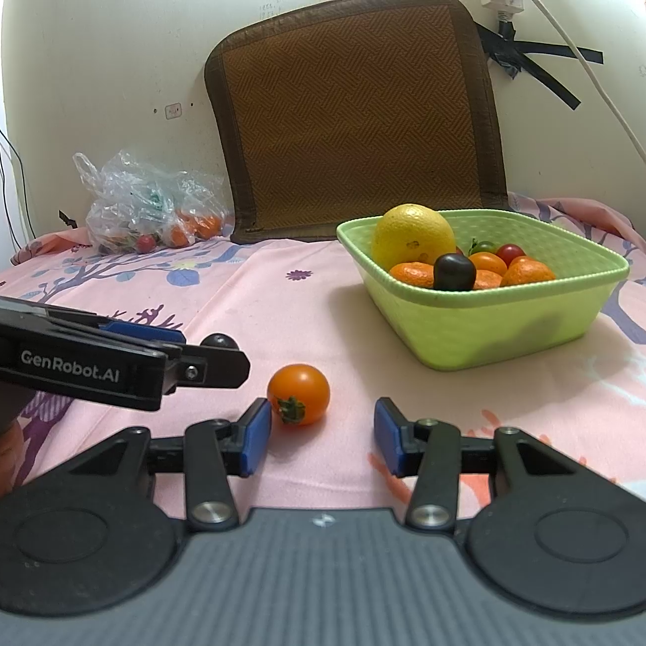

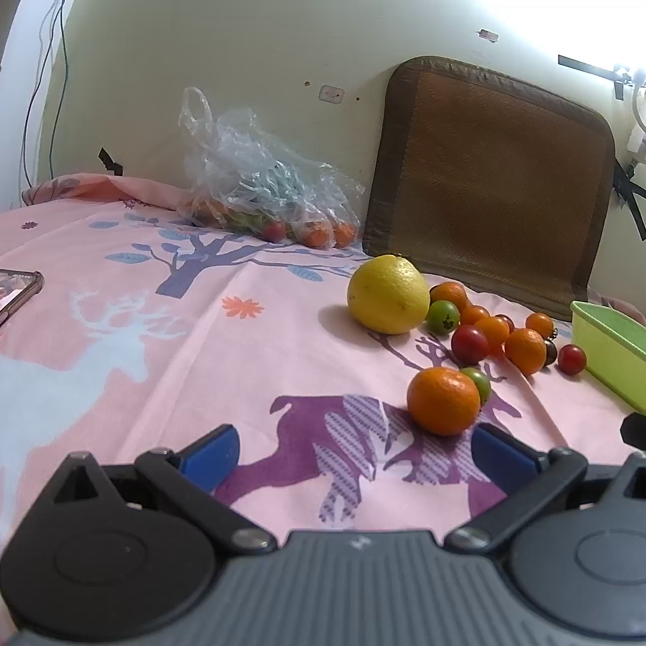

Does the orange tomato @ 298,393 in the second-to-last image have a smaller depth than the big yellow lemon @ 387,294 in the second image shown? Yes.
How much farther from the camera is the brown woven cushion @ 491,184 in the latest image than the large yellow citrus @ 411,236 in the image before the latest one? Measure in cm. 23.6 cm.
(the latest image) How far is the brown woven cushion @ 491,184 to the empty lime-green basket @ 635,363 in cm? About 32.6 cm.
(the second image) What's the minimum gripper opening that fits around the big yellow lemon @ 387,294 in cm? About 6.1 cm.
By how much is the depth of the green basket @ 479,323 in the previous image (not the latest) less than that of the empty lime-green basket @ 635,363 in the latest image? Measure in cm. 11.4 cm.
